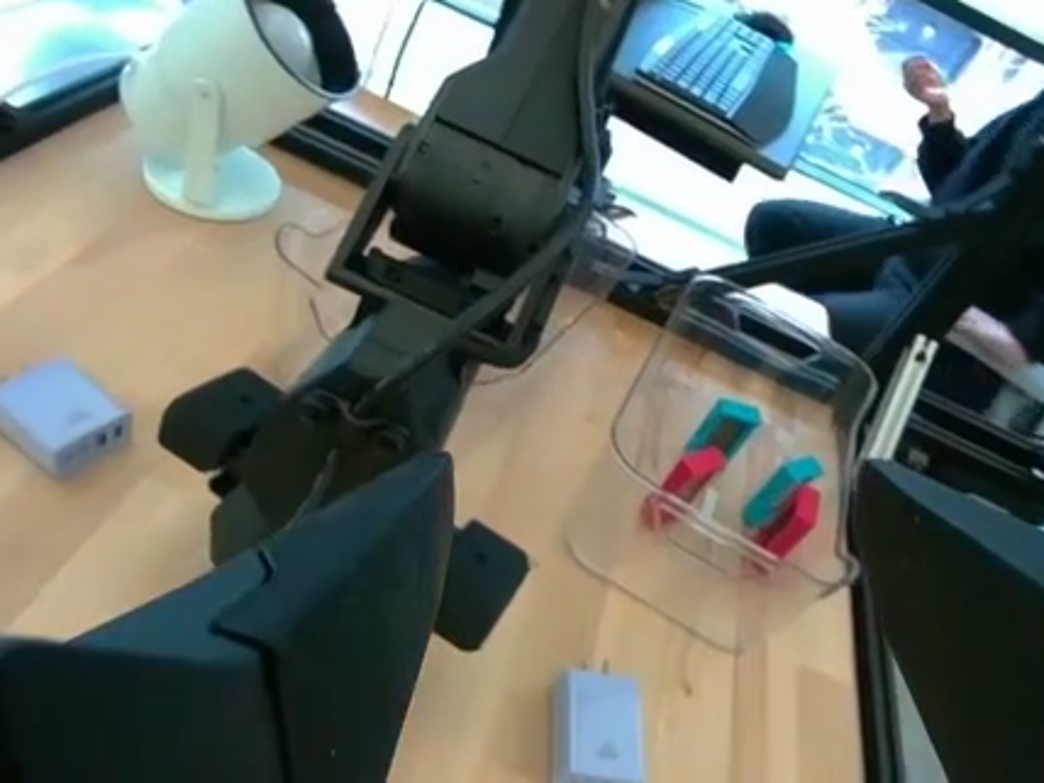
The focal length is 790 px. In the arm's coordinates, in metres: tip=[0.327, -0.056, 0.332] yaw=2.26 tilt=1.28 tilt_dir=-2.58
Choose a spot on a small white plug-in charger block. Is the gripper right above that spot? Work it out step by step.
Small white plug-in charger block: at (59, 415)
Where the gripper would land: below the image
Error right in the image ≈ -0.185 m
Error up in the image ≈ 0.236 m
Image right, in the arm's axes = (cos(yaw), sin(yaw)) = (cos(2.26), sin(2.26)) = (-0.636, 0.772)
Image up, in the arm's axes = (-sin(yaw), cos(yaw)) = (-0.772, -0.636)
Move = error right × image right + error up × image up = -0.185 × (-0.636, 0.772) + 0.236 × (-0.772, -0.636) = (-0.065, -0.293) m
Goal = tip + move = (0.327, -0.056) + (-0.065, -0.293) = (0.262, -0.349) m
Distance to move = √((-0.065)² + (-0.293)²) = 0.300 m
Lined up (within 0.02 m)? 0.300 ≥ 0.02, so no
